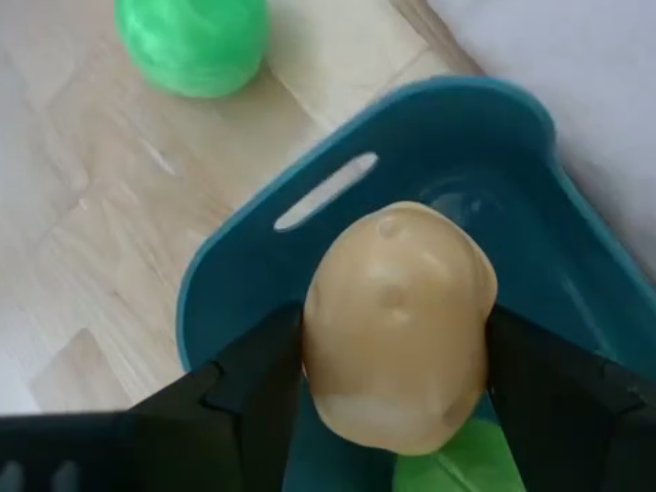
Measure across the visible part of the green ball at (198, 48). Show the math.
True size ~ 4.3 cm
Opposite edges: (127, 48), (263, 48)
Apparent size = 263 - 127 = 136 px
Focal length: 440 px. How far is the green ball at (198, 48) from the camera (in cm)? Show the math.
Distance from the camera = focal length * true size / apparent size = 440 * 4.3 / 136 = 13.9 cm
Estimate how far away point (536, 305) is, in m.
0.141
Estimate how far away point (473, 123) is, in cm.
11.4
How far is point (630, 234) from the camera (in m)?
0.125
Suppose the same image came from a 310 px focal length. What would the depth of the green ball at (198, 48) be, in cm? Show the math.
Distance from the camera = focal length * true size / apparent size = 310 * 4.3 / 136 = 9.8 cm
